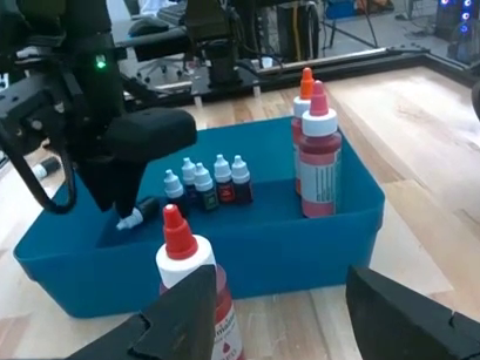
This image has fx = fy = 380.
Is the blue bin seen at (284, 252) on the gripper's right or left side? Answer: right
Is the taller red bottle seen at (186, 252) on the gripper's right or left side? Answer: left
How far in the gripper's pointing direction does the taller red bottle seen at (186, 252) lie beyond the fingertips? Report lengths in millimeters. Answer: 63
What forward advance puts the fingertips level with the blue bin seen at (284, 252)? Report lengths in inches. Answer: 5.2
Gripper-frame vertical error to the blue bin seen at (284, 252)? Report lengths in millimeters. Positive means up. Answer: -58
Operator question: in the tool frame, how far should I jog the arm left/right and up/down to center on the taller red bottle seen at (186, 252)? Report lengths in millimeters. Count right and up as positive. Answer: [-38, -23]
